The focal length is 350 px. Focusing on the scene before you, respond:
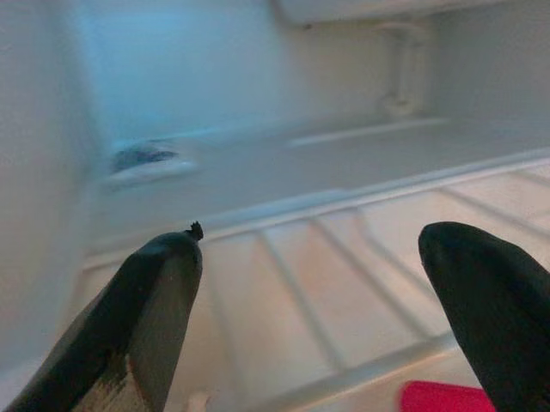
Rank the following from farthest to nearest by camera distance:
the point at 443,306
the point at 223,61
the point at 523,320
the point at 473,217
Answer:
the point at 223,61 > the point at 473,217 > the point at 443,306 > the point at 523,320

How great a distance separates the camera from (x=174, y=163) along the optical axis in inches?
9.37

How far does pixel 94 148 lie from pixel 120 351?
0.223 metres

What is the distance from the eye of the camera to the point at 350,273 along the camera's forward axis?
15.5 cm

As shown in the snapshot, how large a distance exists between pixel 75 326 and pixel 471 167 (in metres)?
0.270

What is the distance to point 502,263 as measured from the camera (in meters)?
0.071

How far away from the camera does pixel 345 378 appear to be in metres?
0.111

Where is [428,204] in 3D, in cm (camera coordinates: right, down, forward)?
(9.2, 0.0, 21.2)

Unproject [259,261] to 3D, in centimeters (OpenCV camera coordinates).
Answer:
(-0.8, 2.6, 16.3)

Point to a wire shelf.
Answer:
(344, 292)

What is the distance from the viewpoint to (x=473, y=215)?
0.201 meters

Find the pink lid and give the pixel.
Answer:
[442,398]

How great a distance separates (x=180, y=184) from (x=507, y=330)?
0.197 meters

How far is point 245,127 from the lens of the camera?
1.005 ft

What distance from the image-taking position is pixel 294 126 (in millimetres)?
318

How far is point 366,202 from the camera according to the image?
8.46 inches

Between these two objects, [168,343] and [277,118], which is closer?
[168,343]

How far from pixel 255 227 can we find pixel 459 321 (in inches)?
4.73

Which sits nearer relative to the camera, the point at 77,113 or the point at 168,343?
the point at 168,343
